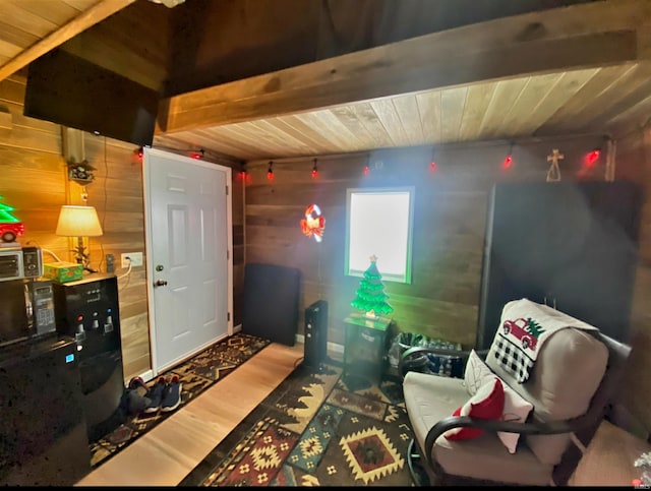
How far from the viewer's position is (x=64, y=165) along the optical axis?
6.23ft

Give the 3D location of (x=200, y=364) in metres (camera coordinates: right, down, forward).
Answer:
(-1.28, 1.22, 2.78)

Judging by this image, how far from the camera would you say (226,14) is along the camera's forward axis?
7.27 ft

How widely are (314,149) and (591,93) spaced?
2015 millimetres

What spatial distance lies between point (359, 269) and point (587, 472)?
7.67 ft

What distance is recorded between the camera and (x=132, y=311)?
7.83 feet

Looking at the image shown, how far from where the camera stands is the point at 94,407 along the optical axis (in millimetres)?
1787

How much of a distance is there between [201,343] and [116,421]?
3.91ft

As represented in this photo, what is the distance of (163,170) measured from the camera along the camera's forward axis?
8.17 feet

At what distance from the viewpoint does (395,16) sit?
1685 mm

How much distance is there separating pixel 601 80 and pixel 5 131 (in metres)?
3.26

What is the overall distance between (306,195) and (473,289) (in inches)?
76.5

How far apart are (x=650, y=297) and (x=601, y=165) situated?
102 cm

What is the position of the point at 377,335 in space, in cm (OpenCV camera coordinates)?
(48, 83, 247)

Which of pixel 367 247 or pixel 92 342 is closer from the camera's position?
pixel 92 342

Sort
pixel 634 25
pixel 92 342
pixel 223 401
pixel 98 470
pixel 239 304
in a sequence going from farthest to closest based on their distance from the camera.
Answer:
1. pixel 239 304
2. pixel 223 401
3. pixel 92 342
4. pixel 634 25
5. pixel 98 470

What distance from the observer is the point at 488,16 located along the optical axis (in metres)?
1.45

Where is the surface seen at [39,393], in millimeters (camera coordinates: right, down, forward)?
(-1380, 716, 1305)

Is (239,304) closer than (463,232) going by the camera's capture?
No

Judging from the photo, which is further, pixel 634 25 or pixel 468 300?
pixel 468 300

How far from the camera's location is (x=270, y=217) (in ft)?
11.0

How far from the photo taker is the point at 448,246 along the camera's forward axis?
8.30 ft

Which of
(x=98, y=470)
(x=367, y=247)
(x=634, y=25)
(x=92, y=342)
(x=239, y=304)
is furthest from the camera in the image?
(x=239, y=304)
